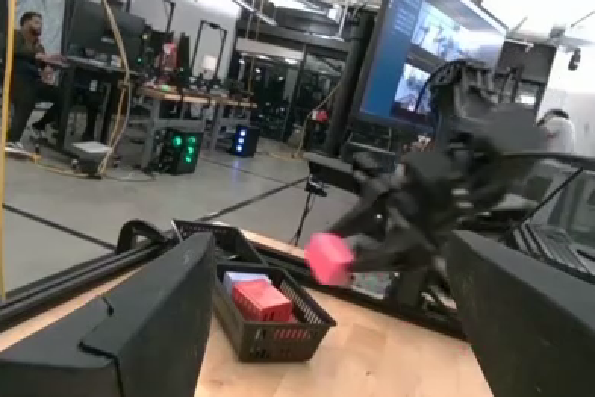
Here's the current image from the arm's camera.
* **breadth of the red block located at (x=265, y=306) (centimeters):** 6.7
